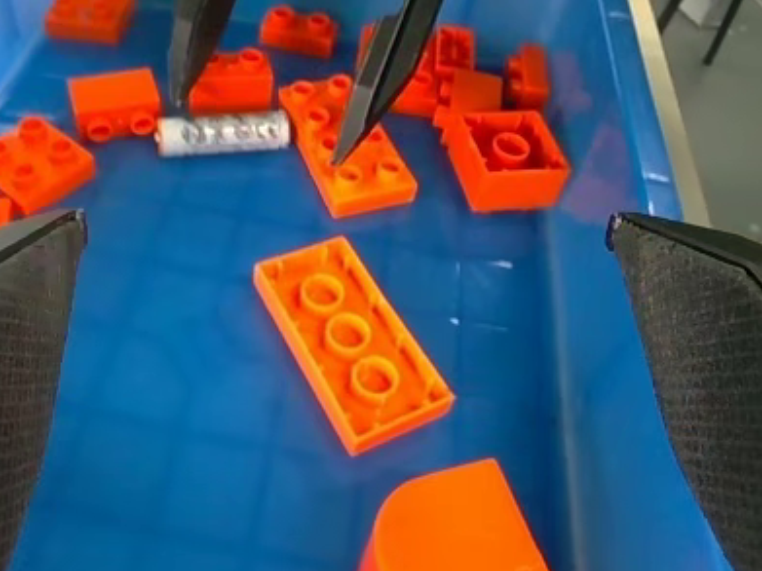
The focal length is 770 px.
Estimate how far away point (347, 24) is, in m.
0.32
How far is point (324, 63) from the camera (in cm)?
30.7
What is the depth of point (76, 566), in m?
0.17
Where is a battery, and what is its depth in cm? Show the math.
Pixel: (232, 131)
Edge pixels: (157, 137), (289, 130)
Size in the image = √((289 − 157)² + (137 − 130)²) = 132 px
Real size ≈ 4.5 cm
Depth = focal length × real size / size in the image = 770 × 4.5 / 132 = 26.2 cm
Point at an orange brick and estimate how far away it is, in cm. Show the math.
Pixel: (377, 384)
Edge pixels: (302, 250), (404, 431)
Size in the image = √((404 − 302)² + (431 − 250)²) = 208 px
Real size ≈ 5.8 cm
Depth = focal length × real size / size in the image = 770 × 5.8 / 208 = 21.5 cm
